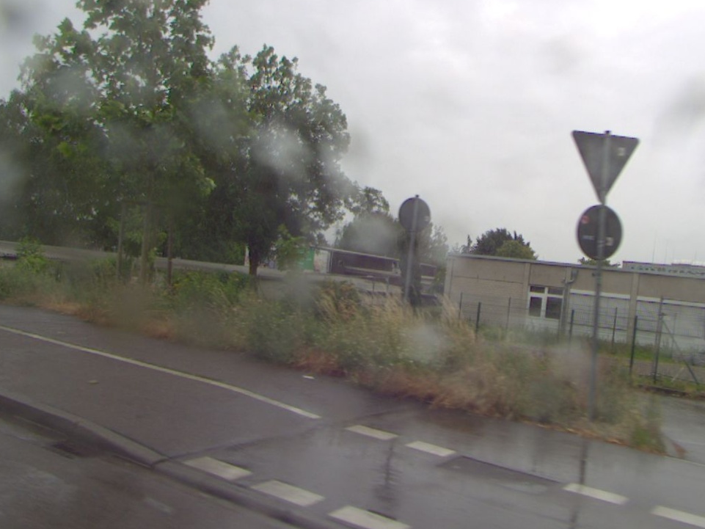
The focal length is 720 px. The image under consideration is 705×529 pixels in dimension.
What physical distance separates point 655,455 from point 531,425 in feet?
4.39

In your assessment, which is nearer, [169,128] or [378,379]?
[378,379]

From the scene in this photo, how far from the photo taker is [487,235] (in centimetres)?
7060

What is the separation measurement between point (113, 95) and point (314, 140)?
33.1 m

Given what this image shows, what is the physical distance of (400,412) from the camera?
852 centimetres

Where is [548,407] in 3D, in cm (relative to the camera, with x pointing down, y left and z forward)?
(158, -226, 818)

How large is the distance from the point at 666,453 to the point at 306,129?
37.0 metres

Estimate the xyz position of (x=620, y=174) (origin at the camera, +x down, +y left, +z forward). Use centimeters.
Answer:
(-96, -299, 796)

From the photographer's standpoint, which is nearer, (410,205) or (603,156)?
(603,156)

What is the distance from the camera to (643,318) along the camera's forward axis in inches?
1483

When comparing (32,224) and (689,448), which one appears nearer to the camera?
(689,448)

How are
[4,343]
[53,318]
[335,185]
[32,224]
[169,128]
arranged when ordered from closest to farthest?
[4,343] < [53,318] < [169,128] < [335,185] < [32,224]

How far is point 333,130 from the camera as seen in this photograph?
4709cm

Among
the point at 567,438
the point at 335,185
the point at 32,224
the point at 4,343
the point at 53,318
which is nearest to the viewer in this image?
the point at 567,438

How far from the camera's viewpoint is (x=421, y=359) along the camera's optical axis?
8973mm

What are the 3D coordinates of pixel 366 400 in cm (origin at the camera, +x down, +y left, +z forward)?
(153, -17, 840)

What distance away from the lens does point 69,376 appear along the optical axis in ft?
25.0

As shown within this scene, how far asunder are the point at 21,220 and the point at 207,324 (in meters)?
55.1

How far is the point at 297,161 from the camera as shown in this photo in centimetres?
4237

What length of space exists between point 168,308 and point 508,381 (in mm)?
6578

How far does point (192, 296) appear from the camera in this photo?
12423 millimetres

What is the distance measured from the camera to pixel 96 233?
242 feet

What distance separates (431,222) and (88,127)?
20.0ft
